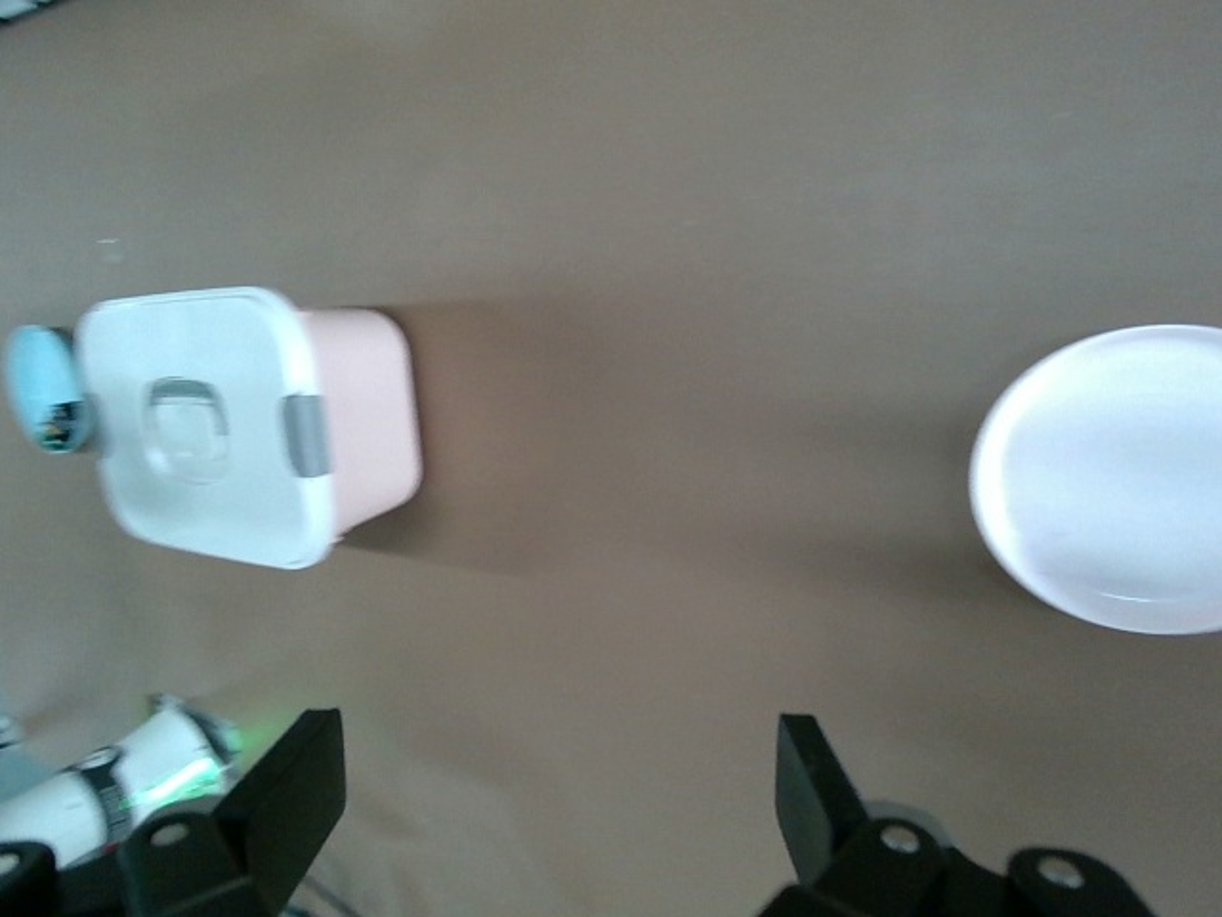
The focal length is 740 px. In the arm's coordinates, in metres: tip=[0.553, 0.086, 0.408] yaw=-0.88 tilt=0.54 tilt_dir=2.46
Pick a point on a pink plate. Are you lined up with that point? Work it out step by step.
Pink plate: at (1117, 478)
Spot straight below the gripper: (893, 433)
Offset right in the picture ≈ 0.134 m
Offset up in the picture ≈ -0.017 m
Picture right, in the arm's axes = (cos(yaw), sin(yaw)) = (cos(-0.88), sin(-0.88)) = (0.637, -0.771)
Picture up, in the arm's axes = (-sin(yaw), cos(yaw)) = (0.771, 0.637)
Move = offset right × picture right + offset up × picture up = 0.134 × (0.637, -0.771) + (-0.017) × (0.771, 0.637) = (0.072, -0.114) m
New position = tip + move = (0.553, 0.086) + (0.072, -0.114) = (0.625, -0.028) m
Length of the move = √(0.072² + (-0.114)²) = 0.135 m
Lined up (within 0.02 m)? 0.135 ≥ 0.02, so no
